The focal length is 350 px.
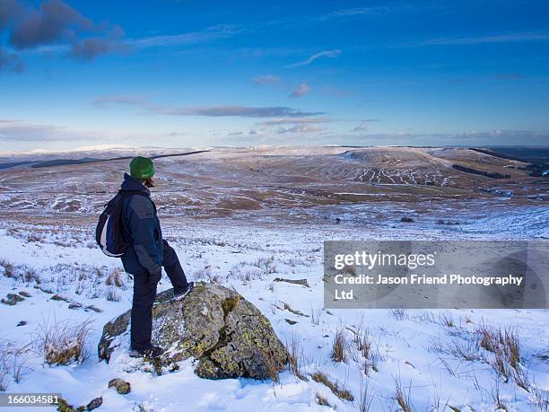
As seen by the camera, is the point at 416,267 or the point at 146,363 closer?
the point at 146,363

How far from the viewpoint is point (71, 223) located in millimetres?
33312

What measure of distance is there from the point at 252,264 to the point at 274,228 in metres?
23.1

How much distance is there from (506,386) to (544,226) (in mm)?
34010

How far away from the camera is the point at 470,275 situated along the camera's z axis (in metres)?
14.3

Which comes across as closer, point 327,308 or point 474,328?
point 474,328

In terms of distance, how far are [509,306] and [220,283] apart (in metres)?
8.60

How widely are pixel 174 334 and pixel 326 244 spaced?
17657 millimetres

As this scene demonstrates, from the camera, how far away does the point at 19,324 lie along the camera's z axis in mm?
4953

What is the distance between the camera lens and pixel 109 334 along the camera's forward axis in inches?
178

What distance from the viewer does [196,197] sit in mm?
69750

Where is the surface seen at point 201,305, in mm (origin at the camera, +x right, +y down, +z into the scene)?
(-952, 1296, 4574)

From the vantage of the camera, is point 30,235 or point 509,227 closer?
point 30,235

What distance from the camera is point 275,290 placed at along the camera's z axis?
8.77 m

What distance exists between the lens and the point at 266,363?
412 cm

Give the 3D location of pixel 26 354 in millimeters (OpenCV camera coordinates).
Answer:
(-2837, 1693, 4020)

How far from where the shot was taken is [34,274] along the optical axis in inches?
325

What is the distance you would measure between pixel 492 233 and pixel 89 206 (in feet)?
188

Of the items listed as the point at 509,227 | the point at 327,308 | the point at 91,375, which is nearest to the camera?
the point at 91,375

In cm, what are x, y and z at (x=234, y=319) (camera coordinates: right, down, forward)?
(-53, 149, 464)

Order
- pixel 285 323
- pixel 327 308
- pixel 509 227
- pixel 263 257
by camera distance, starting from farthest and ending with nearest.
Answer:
pixel 509 227, pixel 263 257, pixel 327 308, pixel 285 323

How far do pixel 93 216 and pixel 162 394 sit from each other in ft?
164

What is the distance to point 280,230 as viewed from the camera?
3378cm
